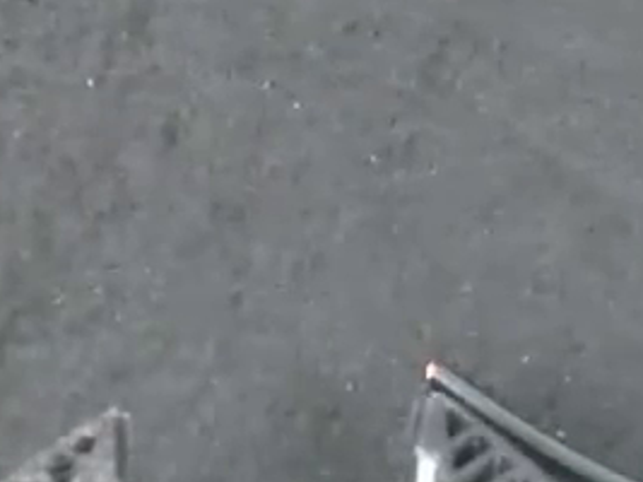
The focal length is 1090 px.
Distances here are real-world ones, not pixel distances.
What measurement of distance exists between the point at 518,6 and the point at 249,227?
5.6cm

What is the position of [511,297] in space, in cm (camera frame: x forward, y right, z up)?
(16.6, 2.8, -0.9)

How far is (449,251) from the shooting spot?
0.167 metres

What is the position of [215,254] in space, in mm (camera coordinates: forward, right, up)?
(164, -16, -2)

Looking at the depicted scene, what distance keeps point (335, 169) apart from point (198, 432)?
0.148 ft

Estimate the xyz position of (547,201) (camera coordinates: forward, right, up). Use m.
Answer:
(0.170, 0.034, 0.006)

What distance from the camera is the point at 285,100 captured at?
171 millimetres

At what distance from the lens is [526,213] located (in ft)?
0.556

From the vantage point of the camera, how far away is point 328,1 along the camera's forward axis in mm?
177

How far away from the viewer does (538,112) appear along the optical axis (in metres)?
0.174

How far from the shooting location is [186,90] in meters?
0.171

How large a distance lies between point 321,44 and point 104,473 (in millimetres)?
83

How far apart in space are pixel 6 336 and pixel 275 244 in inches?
1.67

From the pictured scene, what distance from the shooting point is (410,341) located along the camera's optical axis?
16.2 centimetres

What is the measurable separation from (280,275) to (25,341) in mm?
39

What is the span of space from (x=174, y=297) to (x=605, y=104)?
0.240ft

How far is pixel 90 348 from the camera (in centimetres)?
15.8

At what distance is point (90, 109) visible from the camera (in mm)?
169
